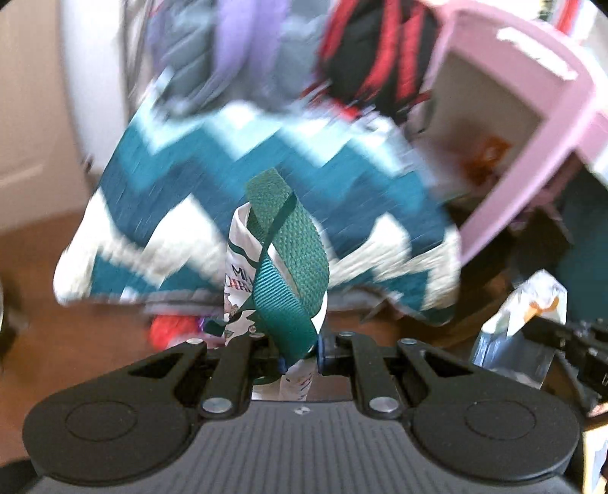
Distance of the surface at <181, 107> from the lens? Approx. 18 inches.
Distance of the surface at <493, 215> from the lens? Approx. 17 inches.
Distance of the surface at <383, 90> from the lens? Approx. 22 inches.
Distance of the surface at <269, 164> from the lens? Approx. 17 inches.
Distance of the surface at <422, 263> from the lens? Approx. 19 inches.
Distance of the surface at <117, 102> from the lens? Approx. 23 inches.
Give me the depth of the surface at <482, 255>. Approx. 21 inches.
